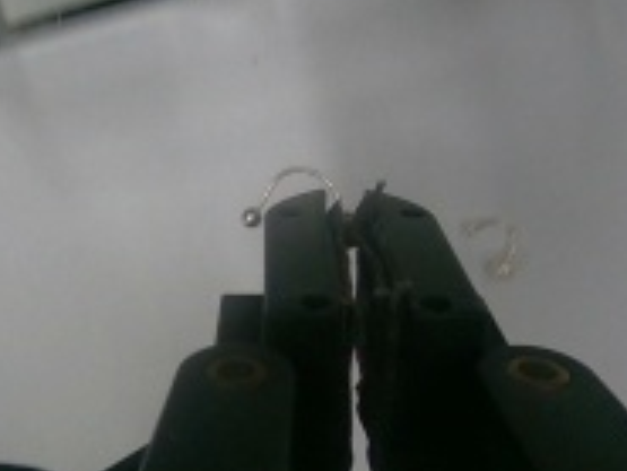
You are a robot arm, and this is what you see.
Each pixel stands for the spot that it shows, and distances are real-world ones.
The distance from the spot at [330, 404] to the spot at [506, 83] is 0.112m.
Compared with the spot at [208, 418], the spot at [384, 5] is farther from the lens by 0.092m.
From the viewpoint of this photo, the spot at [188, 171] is 0.162m away.
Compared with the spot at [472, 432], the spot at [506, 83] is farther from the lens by 0.090m.
